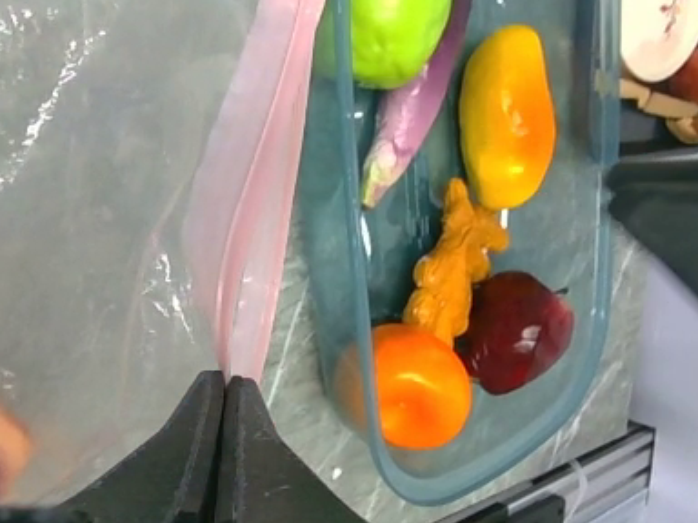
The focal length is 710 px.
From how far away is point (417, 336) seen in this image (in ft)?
1.416

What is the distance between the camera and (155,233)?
1.177ft

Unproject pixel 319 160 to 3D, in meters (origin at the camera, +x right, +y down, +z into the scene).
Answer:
(-0.017, -0.054, 0.388)

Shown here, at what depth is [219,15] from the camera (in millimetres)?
365

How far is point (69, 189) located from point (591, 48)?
1.405ft

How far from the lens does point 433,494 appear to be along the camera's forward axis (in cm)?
42.8

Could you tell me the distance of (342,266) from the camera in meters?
0.380

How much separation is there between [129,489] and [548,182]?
0.564m

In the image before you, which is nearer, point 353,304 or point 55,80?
point 55,80

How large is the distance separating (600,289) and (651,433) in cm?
35.3

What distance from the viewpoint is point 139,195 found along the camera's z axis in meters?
0.350

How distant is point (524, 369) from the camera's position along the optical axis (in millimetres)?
504

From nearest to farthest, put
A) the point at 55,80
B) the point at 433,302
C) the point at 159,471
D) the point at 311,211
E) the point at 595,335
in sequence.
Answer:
the point at 159,471, the point at 55,80, the point at 311,211, the point at 433,302, the point at 595,335

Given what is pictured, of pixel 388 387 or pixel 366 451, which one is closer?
pixel 388 387

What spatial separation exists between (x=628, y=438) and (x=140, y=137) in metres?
0.657

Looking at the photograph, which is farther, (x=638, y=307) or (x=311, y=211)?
(x=638, y=307)

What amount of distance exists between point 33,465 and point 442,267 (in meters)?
0.277

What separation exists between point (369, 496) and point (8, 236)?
321 millimetres

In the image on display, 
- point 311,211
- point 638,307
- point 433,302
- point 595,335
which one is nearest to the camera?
point 311,211

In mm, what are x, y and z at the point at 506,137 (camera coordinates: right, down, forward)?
(100, -80, 484)

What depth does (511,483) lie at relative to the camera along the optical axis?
2.104 feet

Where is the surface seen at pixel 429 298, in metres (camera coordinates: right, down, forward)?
(0.051, 0.025, 0.467)

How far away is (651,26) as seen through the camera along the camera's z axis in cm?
67.2
